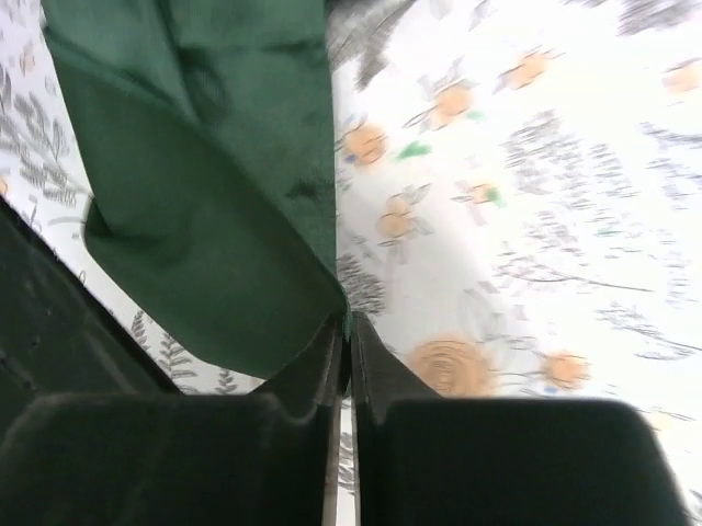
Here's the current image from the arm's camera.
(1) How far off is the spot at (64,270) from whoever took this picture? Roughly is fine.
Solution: Around 23cm
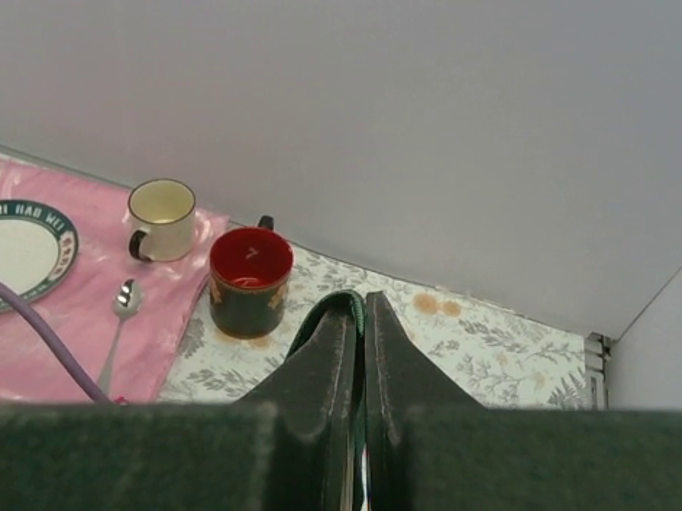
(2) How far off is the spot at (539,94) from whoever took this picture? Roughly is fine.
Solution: Around 64cm
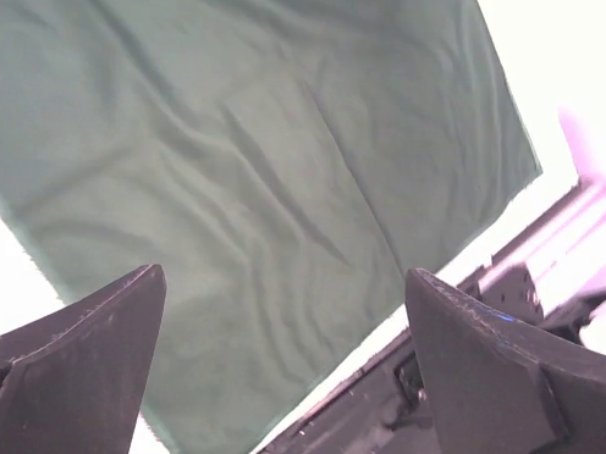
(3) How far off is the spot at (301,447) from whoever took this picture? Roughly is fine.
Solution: Around 39cm
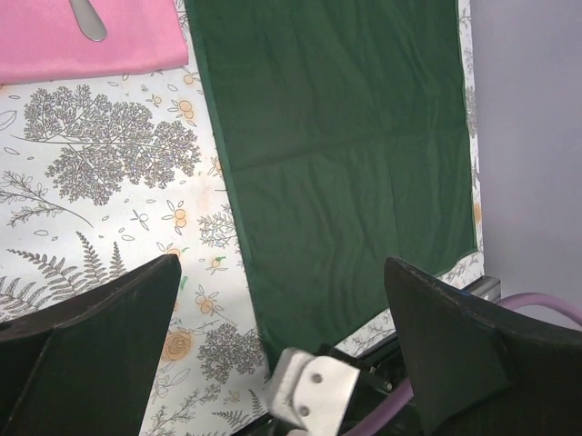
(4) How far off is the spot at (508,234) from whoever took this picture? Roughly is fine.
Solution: Around 68cm
